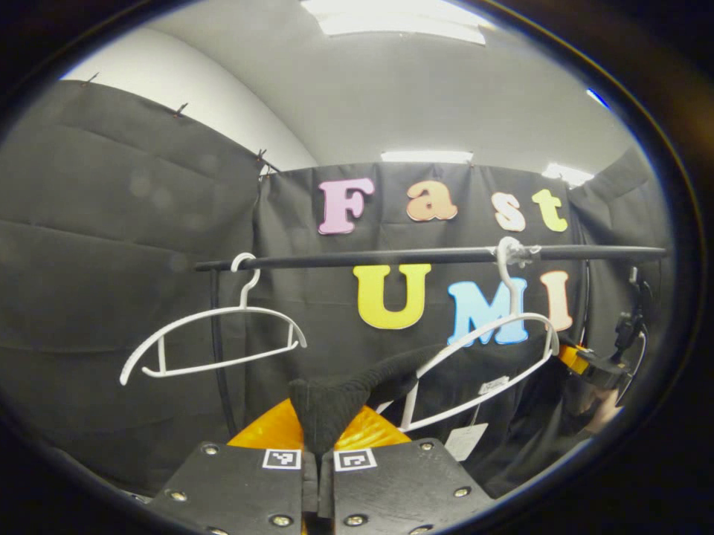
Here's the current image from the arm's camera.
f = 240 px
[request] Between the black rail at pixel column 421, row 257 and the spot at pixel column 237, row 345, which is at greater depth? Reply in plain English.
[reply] From the camera's viewpoint, the farther of the black rail at pixel column 421, row 257 and the spot at pixel column 237, row 345 is the spot at pixel column 237, row 345.
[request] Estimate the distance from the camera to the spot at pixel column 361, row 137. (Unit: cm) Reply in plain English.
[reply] From the lens, the spot at pixel column 361, row 137 is about 254 centimetres away.
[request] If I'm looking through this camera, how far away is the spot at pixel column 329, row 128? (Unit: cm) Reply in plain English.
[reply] The spot at pixel column 329, row 128 appears at a camera distance of 240 centimetres.
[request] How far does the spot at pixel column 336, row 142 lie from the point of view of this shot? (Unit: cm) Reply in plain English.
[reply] The spot at pixel column 336, row 142 lies at roughly 265 centimetres from the camera.
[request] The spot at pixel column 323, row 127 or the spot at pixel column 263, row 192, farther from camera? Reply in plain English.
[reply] Comparing how far the spot at pixel column 323, row 127 and the spot at pixel column 263, row 192 are from the camera, the farther is the spot at pixel column 323, row 127.
